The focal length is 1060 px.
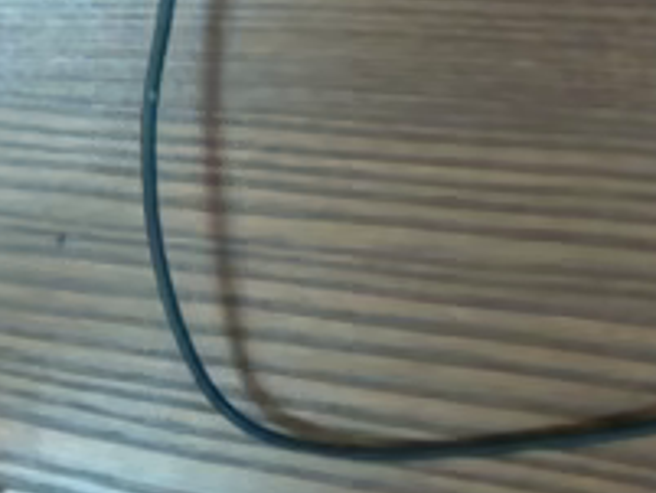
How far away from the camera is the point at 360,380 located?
0.942 feet

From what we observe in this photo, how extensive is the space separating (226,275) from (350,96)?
5.9 cm

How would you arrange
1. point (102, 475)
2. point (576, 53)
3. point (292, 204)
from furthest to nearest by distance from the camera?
point (102, 475)
point (292, 204)
point (576, 53)

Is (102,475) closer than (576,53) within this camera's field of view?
No

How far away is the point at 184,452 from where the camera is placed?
0.30m

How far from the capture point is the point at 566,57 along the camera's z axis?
10.38 inches

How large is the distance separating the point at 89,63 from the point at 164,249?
0.184 feet

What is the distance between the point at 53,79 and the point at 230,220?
0.212ft

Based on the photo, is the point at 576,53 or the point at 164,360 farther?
the point at 164,360

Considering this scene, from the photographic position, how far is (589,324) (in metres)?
0.27

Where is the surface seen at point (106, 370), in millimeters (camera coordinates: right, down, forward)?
(-65, 36, 304)

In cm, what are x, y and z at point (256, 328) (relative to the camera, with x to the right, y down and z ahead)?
(-2.1, 2.2, 29.1)

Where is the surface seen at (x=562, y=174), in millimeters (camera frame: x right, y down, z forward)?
(54, -17, 268)

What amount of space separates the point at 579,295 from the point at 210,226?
0.10 m

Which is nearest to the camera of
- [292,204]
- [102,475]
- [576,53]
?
[576,53]

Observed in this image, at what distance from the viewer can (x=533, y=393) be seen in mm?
278

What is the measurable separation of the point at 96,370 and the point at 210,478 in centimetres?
4.6

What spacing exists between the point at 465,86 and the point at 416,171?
24mm

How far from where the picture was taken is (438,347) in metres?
0.28

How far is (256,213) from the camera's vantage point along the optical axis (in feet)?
0.94

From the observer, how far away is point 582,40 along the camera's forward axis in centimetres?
26.2

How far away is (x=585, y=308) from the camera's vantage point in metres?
0.27
